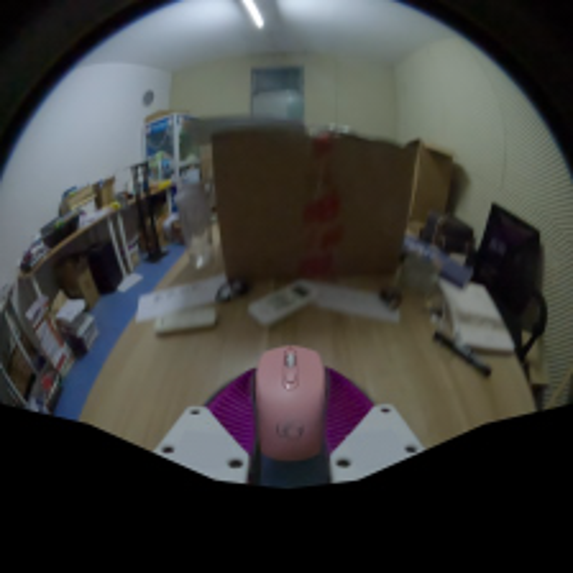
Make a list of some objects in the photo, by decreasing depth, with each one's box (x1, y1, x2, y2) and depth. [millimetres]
1. cardboard box: [407, 141, 453, 223], 1516 mm
2. clear plastic bottle: [174, 169, 212, 269], 467 mm
3. white paper sheet: [302, 281, 399, 322], 426 mm
4. white remote control: [248, 281, 317, 325], 424 mm
5. white paper sheet: [136, 274, 228, 322], 420 mm
6. cardboard box: [212, 128, 414, 281], 401 mm
7. white remote control: [156, 307, 217, 335], 370 mm

